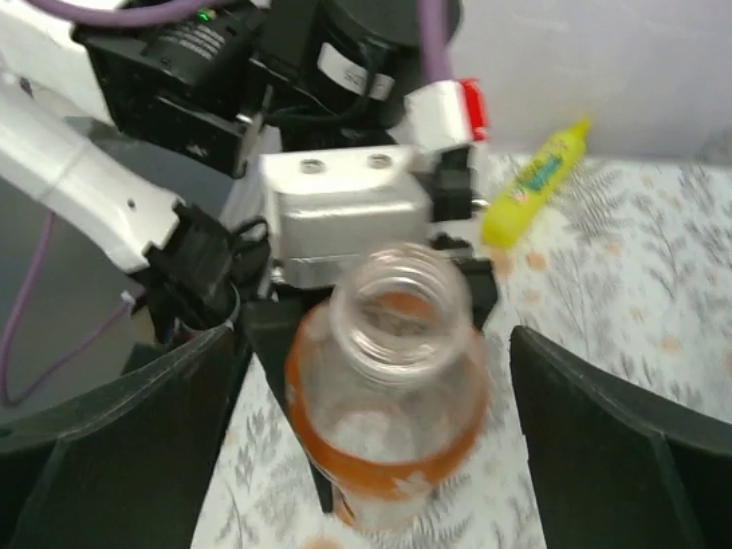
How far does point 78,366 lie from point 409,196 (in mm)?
531

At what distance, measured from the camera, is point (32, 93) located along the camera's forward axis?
373mm

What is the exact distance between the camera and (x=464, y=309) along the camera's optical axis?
0.129m

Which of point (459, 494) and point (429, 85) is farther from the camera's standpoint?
point (459, 494)

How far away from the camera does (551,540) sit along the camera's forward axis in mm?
113

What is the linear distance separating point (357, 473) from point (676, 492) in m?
0.096

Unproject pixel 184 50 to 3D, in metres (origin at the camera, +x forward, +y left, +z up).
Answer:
(0.232, 0.080, 0.099)

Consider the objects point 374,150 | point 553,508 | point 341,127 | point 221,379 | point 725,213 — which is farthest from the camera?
point 725,213

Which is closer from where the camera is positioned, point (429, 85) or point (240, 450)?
point (429, 85)

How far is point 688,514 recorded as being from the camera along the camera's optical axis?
6.3cm

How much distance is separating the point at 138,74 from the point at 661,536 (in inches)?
9.77

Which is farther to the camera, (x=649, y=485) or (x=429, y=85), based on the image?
(x=429, y=85)

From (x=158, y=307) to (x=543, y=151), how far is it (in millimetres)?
435

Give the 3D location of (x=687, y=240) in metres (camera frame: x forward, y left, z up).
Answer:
(0.537, -0.334, 0.036)

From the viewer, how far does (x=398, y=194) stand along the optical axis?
0.479 ft

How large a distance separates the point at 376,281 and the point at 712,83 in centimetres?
60.3

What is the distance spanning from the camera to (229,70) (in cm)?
23.5

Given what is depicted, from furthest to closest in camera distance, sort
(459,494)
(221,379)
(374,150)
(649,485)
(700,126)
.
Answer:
(700,126) → (459,494) → (374,150) → (221,379) → (649,485)

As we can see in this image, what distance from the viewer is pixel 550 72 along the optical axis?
58.4 cm

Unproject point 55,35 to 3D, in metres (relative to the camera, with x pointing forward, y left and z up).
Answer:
(0.235, 0.139, 0.107)

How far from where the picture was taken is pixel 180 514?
11.0 cm

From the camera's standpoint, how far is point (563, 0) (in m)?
0.513

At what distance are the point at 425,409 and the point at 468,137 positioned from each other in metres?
0.075
